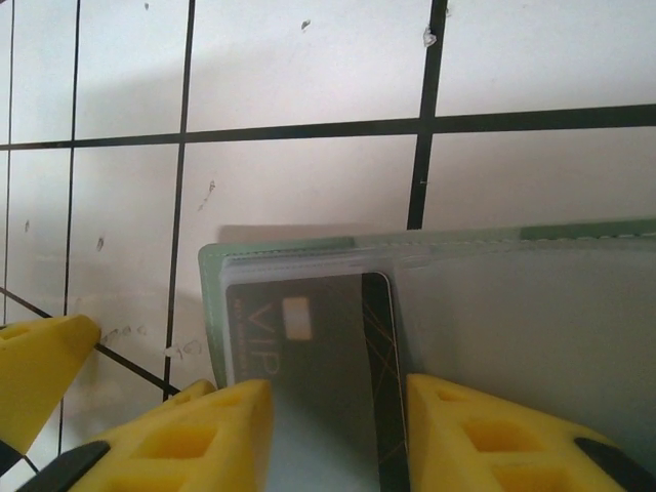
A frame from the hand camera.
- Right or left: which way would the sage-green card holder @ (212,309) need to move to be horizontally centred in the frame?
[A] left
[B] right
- B
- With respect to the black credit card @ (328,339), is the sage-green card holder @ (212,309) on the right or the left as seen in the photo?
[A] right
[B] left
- B
